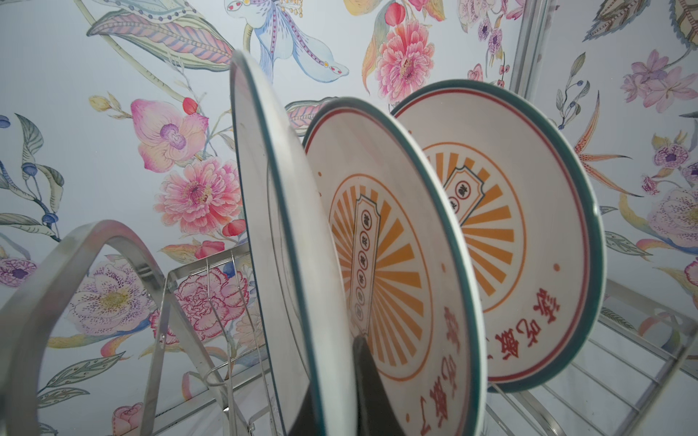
Q: The point at [454, 271] or the point at [102, 46]: which one is farther away from the camera?
A: The point at [102, 46].
Q: So how far is the point at [454, 271] from the point at [93, 47] in centimetres?
A: 41.0 cm.
Q: Along the viewing direction, how far away is the point at [92, 209] in centimetres?
A: 31.6 cm.
